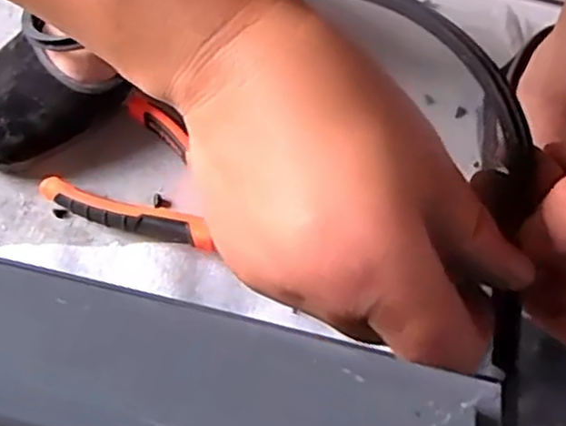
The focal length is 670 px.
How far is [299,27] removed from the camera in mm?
196

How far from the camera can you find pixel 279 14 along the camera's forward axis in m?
0.20

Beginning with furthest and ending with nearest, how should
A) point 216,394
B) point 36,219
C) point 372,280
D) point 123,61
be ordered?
point 36,219 > point 123,61 > point 372,280 > point 216,394

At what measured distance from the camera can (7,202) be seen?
1.367ft

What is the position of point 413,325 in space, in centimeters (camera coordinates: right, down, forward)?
(3.5, 3.0, 19.7)

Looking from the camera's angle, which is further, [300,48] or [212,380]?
[300,48]

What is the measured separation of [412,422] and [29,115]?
1.057ft

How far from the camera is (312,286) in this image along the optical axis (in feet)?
0.65

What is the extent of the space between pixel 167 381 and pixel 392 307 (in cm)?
6.5

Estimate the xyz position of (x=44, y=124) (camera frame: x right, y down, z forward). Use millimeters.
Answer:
(-151, -55, 407)

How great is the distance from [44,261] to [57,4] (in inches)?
8.42

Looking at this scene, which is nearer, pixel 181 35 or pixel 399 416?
pixel 399 416

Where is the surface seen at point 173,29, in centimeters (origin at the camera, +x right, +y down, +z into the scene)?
(-3.2, -5.5, 19.5)

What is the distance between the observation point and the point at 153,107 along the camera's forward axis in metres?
0.44

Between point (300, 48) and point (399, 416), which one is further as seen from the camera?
point (300, 48)

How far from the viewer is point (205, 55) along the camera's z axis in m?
0.20

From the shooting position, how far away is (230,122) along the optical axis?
20.1 cm

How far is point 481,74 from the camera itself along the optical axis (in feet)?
0.83

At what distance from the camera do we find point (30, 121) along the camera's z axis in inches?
15.96

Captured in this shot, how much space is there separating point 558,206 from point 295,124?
0.09 meters

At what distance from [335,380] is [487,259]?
0.254ft

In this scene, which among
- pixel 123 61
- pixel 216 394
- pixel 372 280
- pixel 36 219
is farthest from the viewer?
pixel 36 219

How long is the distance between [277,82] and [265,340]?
72 millimetres
